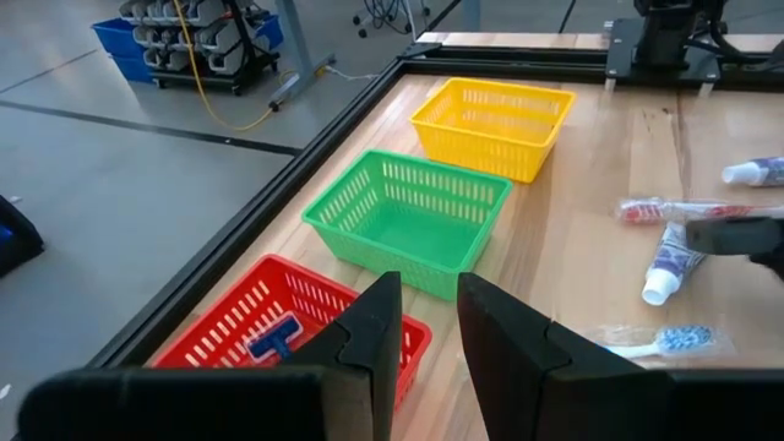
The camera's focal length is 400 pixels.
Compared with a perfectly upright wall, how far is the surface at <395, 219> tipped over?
88°.
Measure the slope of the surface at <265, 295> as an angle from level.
72°.
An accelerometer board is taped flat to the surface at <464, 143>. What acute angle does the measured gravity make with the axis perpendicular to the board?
81°.
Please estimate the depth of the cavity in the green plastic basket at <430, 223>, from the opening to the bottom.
5.5 cm.
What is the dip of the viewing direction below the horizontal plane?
43°.
